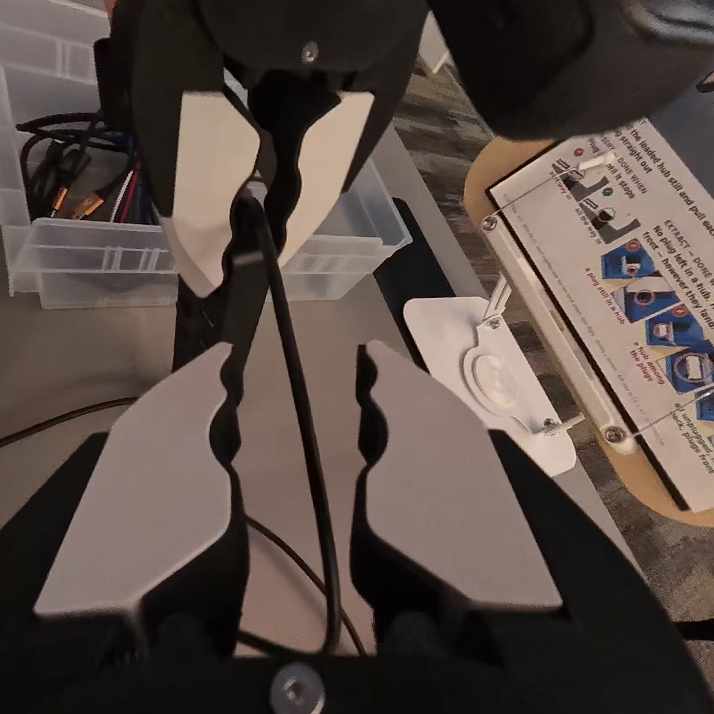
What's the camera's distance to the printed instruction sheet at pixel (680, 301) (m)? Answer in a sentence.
It's 0.347 meters away.
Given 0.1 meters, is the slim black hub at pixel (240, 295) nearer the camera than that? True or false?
false
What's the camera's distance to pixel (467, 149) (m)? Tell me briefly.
Roughly 2.798 meters.
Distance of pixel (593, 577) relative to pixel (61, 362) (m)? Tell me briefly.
Roughly 0.327 meters in a straight line.
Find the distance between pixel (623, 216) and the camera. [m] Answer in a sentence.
It's roughly 0.369 meters from the lens.
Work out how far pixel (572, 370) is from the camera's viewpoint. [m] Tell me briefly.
Roughly 0.359 meters from the viewpoint.
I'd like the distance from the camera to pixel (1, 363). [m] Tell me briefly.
0.270 meters or so.
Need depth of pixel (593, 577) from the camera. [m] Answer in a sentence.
It's roughly 0.070 meters from the lens.
